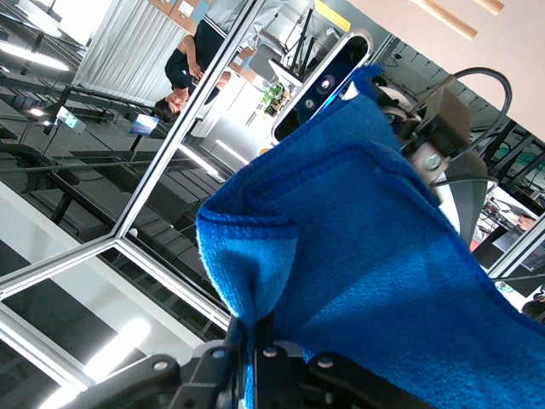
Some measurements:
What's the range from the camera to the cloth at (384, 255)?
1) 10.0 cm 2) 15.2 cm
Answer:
2)
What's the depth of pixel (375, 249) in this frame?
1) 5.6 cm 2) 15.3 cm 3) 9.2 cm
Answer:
2)
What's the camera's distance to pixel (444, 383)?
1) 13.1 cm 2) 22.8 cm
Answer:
1)
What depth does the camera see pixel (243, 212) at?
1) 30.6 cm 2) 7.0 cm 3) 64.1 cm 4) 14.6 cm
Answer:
4)
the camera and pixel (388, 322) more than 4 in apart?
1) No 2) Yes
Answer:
2)
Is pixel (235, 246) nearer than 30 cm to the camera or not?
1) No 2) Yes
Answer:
2)
